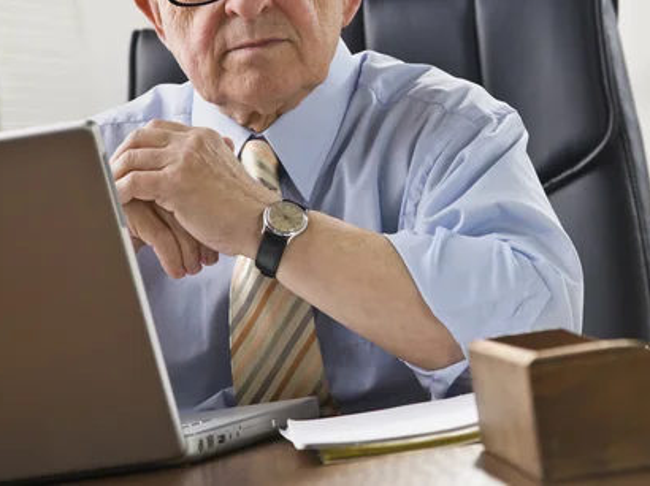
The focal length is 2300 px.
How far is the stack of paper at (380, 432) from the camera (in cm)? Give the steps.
Opposite edges: (291, 444), (478, 416)
Actual size ≈ 11.8 cm
Size in the image = sqrt((478 - 291)^2 + (444 - 416)^2) = 189 px
Distance = focal length * actual size / size in the image = 2300 * 11.8 / 189 = 143.6 cm
